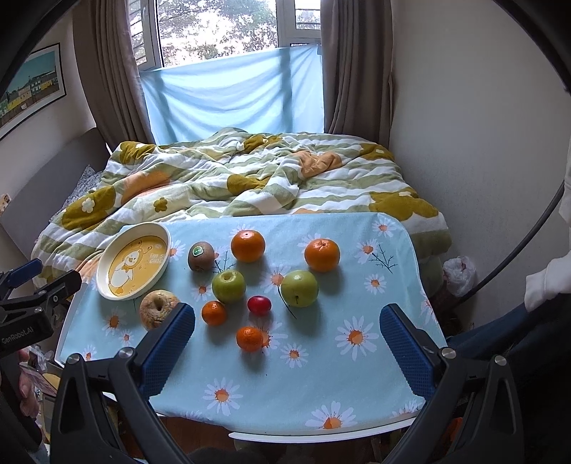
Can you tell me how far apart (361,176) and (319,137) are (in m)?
0.483

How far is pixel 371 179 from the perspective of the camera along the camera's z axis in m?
0.838

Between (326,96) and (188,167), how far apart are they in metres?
0.968

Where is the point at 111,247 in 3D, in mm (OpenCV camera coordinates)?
(-400, 8, 387)

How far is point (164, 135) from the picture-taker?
4.565 feet

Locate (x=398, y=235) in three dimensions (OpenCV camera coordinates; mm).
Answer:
(224, -17, 397)

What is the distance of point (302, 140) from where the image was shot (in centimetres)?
115.1

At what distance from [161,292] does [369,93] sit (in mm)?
1511

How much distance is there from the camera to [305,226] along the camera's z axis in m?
0.438

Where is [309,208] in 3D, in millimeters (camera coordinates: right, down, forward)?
(81, -122, 735)

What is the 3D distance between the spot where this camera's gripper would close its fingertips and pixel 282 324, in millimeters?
193

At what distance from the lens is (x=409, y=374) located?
0.240 feet

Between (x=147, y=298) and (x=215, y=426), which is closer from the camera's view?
(x=215, y=426)

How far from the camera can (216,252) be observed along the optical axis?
40.4 centimetres

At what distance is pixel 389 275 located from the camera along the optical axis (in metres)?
0.349

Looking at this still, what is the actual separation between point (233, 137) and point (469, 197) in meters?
1.236

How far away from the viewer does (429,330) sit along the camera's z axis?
233 millimetres

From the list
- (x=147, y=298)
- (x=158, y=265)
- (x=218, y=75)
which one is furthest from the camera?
(x=218, y=75)

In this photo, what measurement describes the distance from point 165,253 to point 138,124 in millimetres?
1419

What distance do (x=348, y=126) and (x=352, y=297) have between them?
1334 mm

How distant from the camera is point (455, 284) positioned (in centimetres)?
61.3

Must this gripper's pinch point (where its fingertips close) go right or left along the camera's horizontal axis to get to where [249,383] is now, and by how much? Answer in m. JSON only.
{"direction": "left", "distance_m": 0.049}

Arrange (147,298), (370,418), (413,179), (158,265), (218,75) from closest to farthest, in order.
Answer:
(370,418), (147,298), (158,265), (413,179), (218,75)

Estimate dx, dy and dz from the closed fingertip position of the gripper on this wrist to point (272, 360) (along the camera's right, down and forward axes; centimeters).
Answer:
(-1.9, 12.2, 13.9)

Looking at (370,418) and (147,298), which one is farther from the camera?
(147,298)

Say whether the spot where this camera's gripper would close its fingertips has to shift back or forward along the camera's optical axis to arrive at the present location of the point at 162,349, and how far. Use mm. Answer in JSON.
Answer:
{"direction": "back", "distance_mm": 55}

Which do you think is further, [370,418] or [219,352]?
[219,352]
